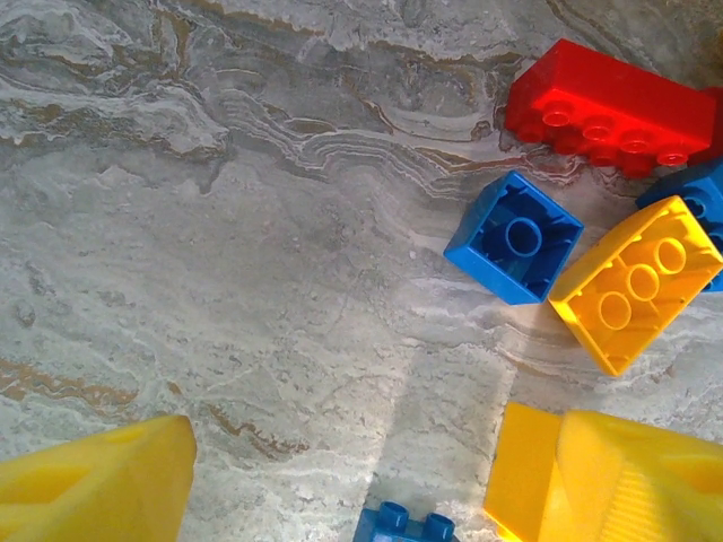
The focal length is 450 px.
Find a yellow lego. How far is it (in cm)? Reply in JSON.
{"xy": [635, 282], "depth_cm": 15.5}
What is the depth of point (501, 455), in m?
0.152
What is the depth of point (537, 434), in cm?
13.8
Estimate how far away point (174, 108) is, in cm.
14.5
